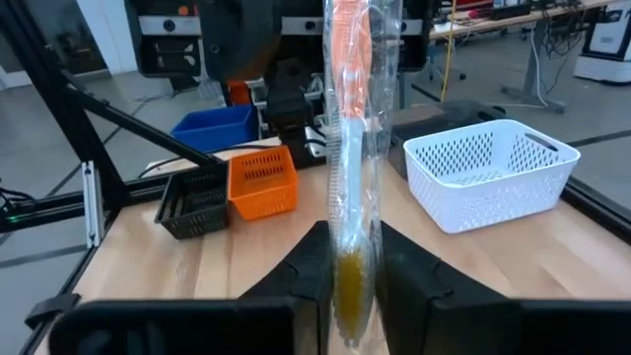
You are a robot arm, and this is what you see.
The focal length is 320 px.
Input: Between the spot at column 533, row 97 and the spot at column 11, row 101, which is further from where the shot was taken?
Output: Between the spot at column 11, row 101 and the spot at column 533, row 97, the more distant from the lens is the spot at column 11, row 101.
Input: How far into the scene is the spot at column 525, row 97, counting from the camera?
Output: In this image, the depth of the spot at column 525, row 97 is roughly 2.69 meters.
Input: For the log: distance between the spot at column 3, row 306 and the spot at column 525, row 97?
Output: The 3D distance between the spot at column 3, row 306 and the spot at column 525, row 97 comes to 3.78 meters.
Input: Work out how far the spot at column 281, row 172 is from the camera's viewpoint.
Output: Looking through the camera, the spot at column 281, row 172 is about 0.62 meters away.
